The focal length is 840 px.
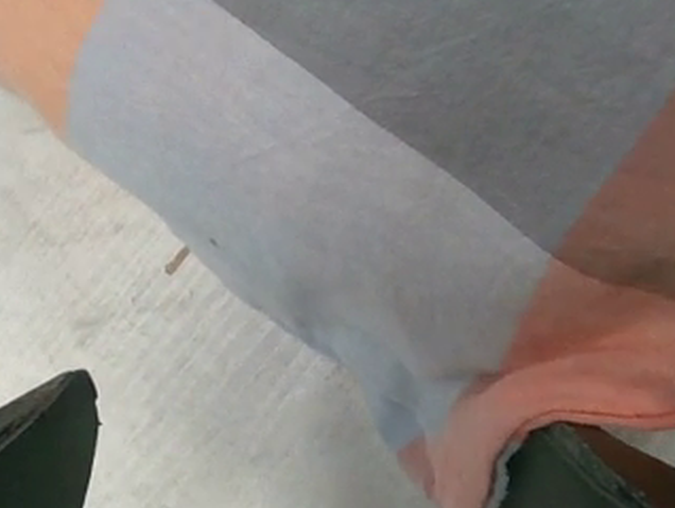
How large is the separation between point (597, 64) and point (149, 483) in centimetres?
17.0

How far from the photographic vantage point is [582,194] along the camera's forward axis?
116 millimetres

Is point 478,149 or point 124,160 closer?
point 478,149

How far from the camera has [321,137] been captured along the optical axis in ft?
0.45

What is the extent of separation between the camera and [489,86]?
0.12 metres

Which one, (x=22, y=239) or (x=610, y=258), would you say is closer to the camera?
(x=610, y=258)

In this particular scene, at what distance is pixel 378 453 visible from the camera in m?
0.21

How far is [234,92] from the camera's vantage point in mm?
145

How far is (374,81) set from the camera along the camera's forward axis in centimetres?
13.1

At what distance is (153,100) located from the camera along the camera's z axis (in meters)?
0.16

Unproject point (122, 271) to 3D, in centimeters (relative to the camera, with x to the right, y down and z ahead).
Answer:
(-6.5, 0.5, 25.0)

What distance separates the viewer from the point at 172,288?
0.797ft

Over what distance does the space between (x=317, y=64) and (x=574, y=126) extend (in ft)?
0.14

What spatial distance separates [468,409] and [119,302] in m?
0.14

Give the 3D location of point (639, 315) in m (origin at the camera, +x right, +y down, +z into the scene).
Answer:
(0.042, 0.009, 0.116)

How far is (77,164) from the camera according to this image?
0.872ft

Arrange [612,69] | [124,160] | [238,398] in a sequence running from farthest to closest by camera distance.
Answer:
1. [238,398]
2. [124,160]
3. [612,69]

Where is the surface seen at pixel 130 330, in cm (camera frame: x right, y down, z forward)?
(-6.1, 2.3, 24.4)

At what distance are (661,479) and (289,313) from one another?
83 mm

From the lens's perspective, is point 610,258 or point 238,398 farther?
point 238,398

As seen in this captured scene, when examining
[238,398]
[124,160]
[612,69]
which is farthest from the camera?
[238,398]

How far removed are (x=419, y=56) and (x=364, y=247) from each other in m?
0.03
